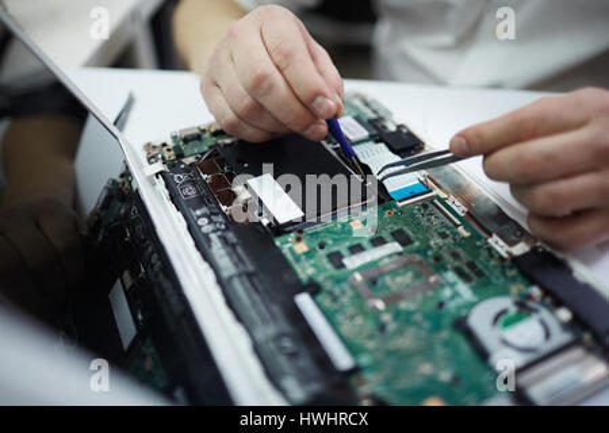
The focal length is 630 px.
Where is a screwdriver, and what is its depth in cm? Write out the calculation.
Pixel: (344, 145)
Edges: (329, 119), (364, 179)
Size in pixels = √((364 − 329)² + (179 − 119)²) = 69 px
Actual size ≈ 3.9 cm
Distance = focal length × actual size ÷ size in pixels = 630 × 3.9 ÷ 69 = 35.6 cm
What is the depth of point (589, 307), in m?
0.279
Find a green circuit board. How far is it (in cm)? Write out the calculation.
Pixel: (412, 318)
Edges: (336, 223), (493, 394)
Size in pixels = √((493 − 336)² + (394 − 223)²) = 232 px
Actual size ≈ 10.4 cm
Distance = focal length × actual size ÷ size in pixels = 630 × 10.4 ÷ 232 = 28.2 cm
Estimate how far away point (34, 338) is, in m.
0.271
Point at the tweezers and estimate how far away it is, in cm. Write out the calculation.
Pixel: (420, 163)
Edges: (376, 173), (463, 157)
Size in pixels = √((463 − 376)² + (173 − 157)²) = 88 px
Actual size ≈ 4.6 cm
Distance = focal length × actual size ÷ size in pixels = 630 × 4.6 ÷ 88 = 32.9 cm
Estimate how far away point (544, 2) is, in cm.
41.6
